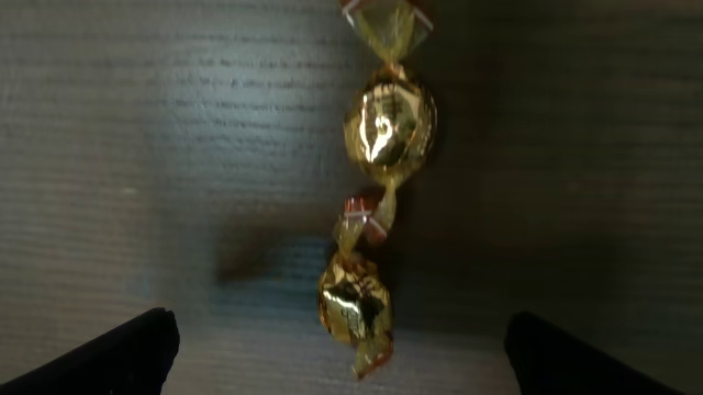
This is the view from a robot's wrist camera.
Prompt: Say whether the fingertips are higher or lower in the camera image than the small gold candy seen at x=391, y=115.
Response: lower

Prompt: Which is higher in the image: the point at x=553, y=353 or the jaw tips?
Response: the jaw tips

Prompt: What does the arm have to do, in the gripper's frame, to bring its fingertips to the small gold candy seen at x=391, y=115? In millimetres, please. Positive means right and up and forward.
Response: +9, +52, +10

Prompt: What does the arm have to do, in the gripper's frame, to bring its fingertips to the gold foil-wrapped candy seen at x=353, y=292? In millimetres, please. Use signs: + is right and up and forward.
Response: +1, +7, +0

